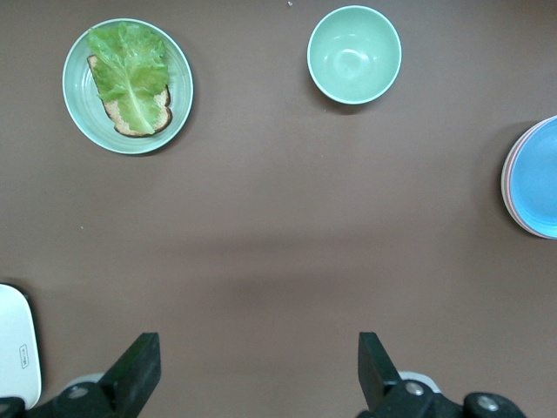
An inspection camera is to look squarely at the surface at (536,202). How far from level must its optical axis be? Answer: 82°.
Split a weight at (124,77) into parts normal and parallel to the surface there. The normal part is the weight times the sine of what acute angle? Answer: 82°.
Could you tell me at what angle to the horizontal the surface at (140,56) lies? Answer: 16°.
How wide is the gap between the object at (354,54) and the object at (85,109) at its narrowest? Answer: 17.7 cm.
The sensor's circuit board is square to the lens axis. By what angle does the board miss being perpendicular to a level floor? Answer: 83°.
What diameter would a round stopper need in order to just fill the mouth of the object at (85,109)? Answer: 19.1 cm.
